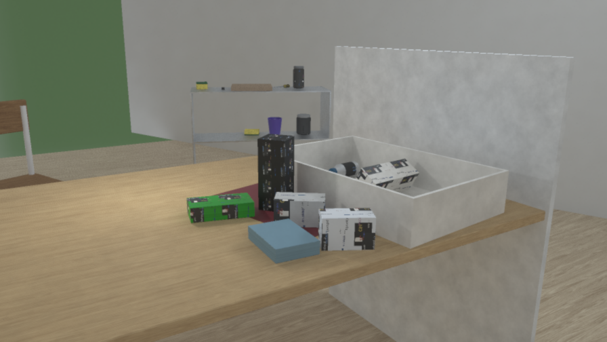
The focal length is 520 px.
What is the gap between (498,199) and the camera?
4.559 ft

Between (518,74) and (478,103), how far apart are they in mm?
159

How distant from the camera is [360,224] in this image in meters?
1.153

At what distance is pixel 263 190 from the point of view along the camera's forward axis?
1403 millimetres

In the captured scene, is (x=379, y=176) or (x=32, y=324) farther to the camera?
(x=379, y=176)

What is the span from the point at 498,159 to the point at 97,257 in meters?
1.143

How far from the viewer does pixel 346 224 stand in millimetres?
1150

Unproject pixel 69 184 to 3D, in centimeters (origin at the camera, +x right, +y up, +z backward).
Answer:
(-74.4, -4.4, -163.8)

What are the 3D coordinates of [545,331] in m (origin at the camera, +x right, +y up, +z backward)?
(1.009, -0.669, -2.152)

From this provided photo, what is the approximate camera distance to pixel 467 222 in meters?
1.313

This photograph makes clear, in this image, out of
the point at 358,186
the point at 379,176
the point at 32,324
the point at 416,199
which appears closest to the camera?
the point at 32,324

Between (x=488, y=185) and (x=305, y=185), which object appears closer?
(x=488, y=185)

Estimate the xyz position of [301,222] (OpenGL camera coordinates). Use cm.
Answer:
(-0.6, -12.9, -129.6)

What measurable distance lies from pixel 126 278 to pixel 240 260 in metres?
0.234

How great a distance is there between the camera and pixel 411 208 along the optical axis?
115.6cm

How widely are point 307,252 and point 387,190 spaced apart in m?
0.244

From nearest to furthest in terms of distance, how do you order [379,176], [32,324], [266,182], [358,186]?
1. [32,324]
2. [358,186]
3. [266,182]
4. [379,176]

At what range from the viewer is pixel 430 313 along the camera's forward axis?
1.884 meters

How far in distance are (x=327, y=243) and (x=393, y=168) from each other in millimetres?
475

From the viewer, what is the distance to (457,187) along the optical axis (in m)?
1.249

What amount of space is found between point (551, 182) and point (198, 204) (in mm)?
959

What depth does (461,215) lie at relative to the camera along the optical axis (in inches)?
50.59
